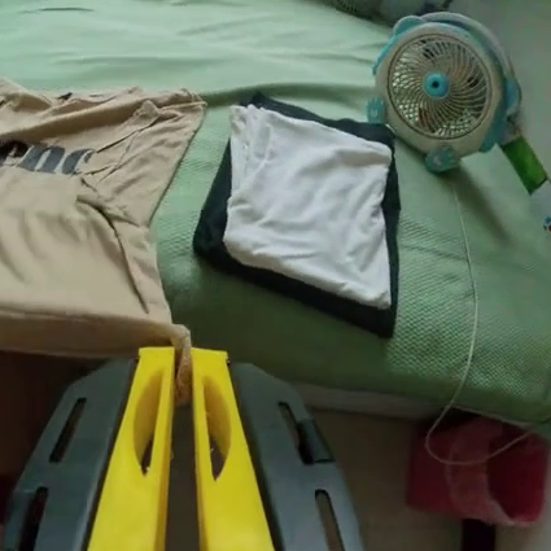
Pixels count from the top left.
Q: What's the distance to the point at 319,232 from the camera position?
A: 48.9 centimeters.
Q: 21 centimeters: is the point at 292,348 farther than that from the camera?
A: yep
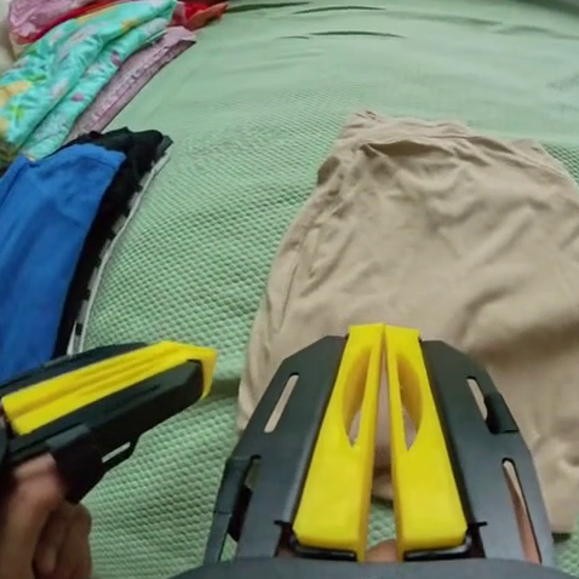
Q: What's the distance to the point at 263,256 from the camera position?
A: 30.7 centimeters.
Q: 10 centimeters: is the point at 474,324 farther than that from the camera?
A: yep
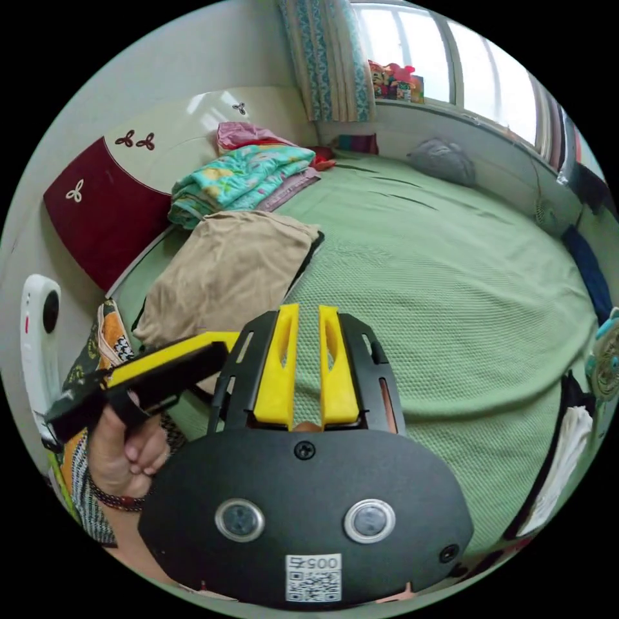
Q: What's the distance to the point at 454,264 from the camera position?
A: 33.0 centimeters.
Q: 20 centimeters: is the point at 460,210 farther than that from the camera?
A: yep
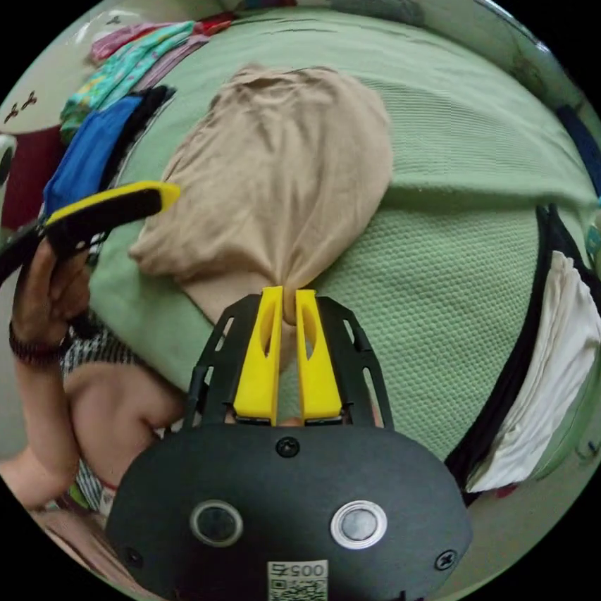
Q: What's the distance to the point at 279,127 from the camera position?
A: 17.5 centimeters.
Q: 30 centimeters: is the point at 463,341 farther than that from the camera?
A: nope
